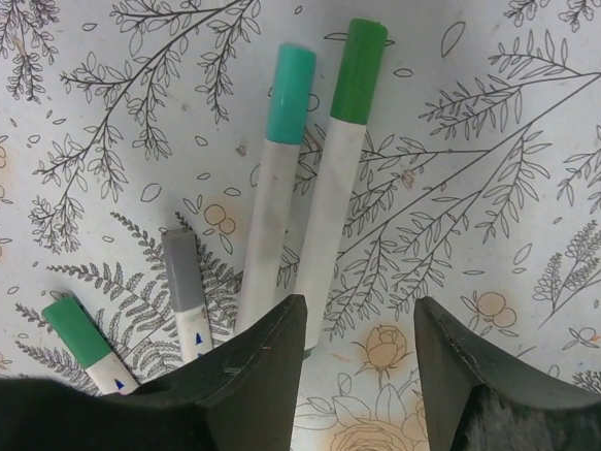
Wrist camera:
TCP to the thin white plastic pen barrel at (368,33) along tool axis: 6 cm
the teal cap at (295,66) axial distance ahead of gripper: 6 cm
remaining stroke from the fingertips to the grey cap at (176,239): 3 cm
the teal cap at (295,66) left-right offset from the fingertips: 2 cm left
